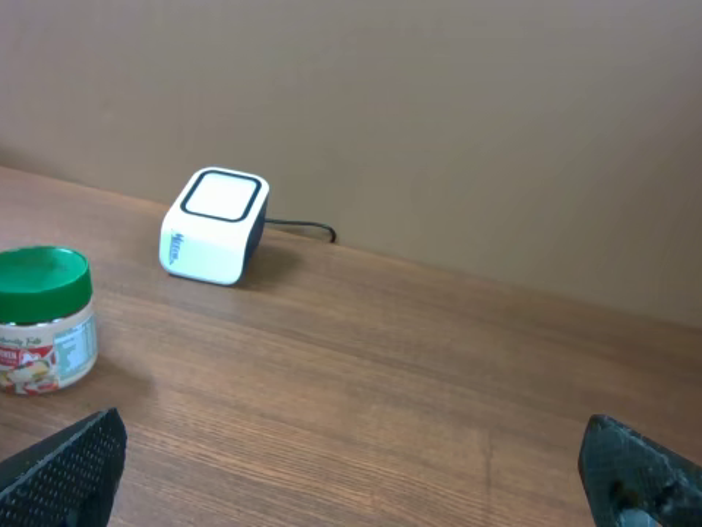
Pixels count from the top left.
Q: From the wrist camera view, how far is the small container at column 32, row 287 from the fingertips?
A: 28.3 centimetres
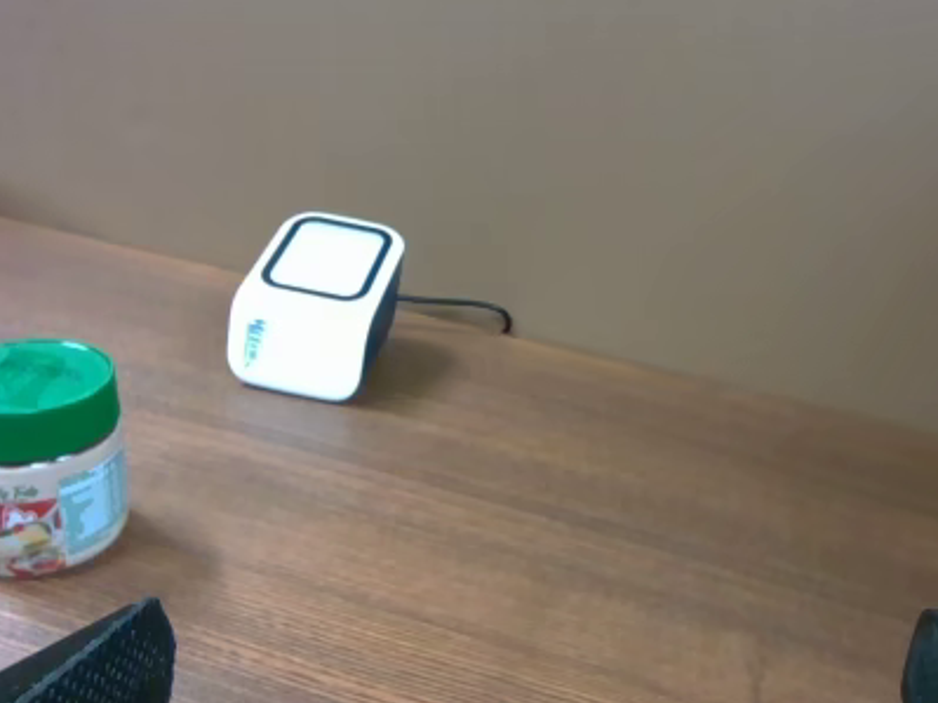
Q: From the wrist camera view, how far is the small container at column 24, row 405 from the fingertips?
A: 28.4 centimetres
